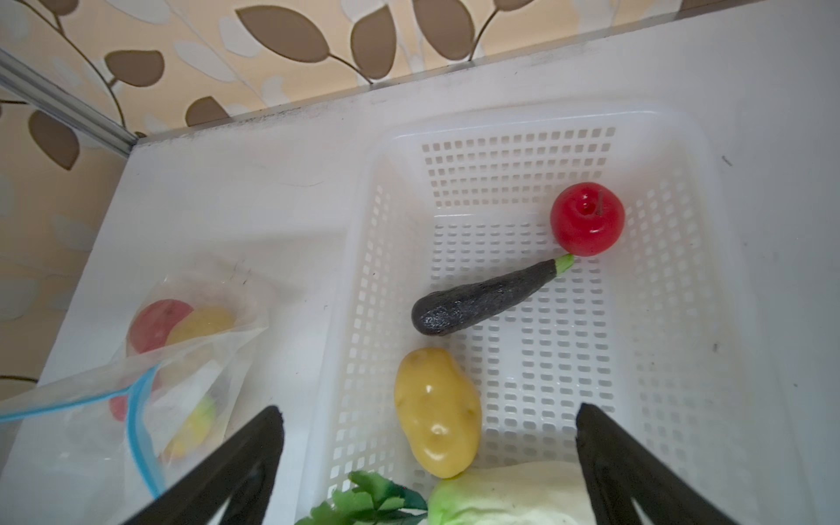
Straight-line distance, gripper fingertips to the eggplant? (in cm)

Around 17.9 cm

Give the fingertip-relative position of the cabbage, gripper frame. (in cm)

Right 5.5 cm; down 14.5 cm; forward 4.8 cm

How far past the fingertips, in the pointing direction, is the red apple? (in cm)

Around 17.6 cm

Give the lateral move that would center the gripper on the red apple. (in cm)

Right 13.6 cm

